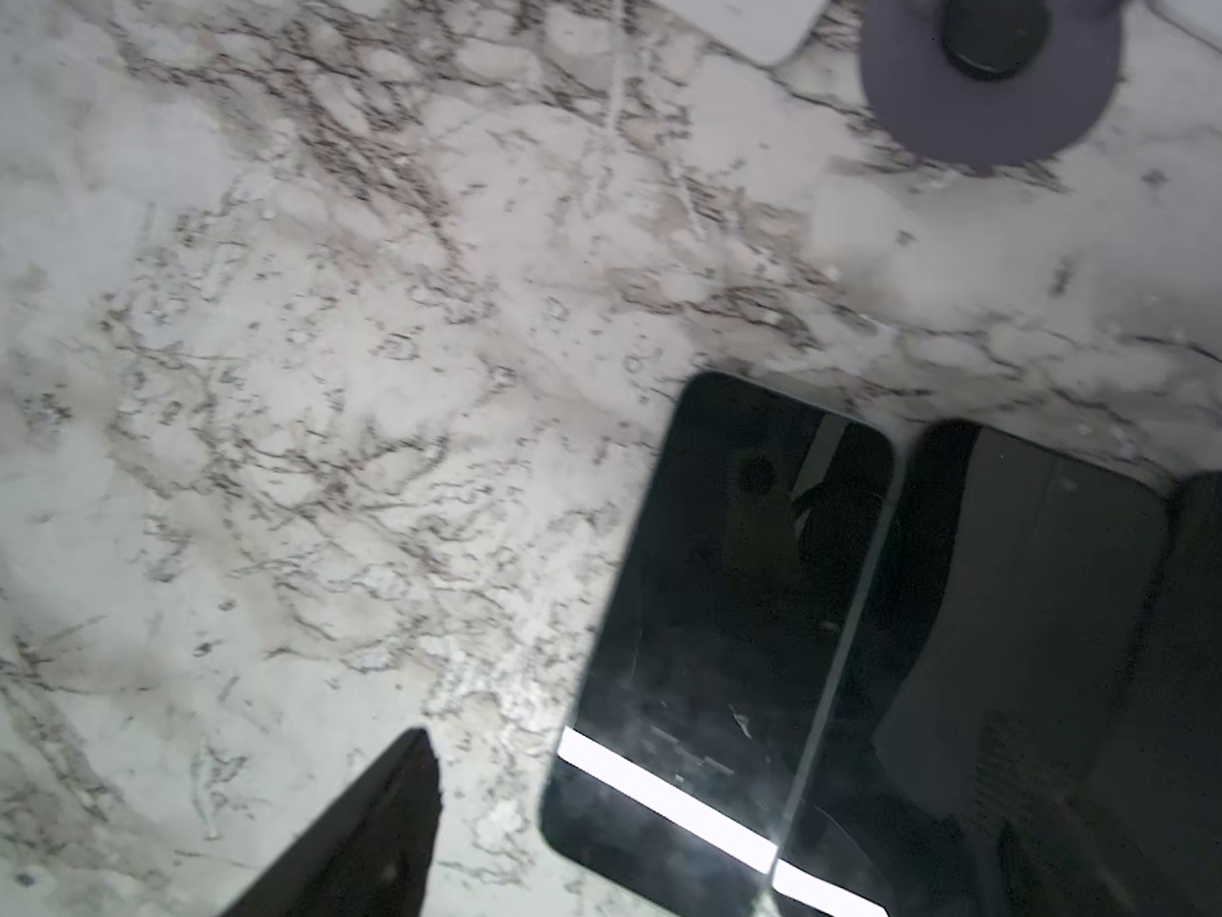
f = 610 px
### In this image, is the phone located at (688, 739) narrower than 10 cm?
yep

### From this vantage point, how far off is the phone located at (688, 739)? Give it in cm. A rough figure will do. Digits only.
18

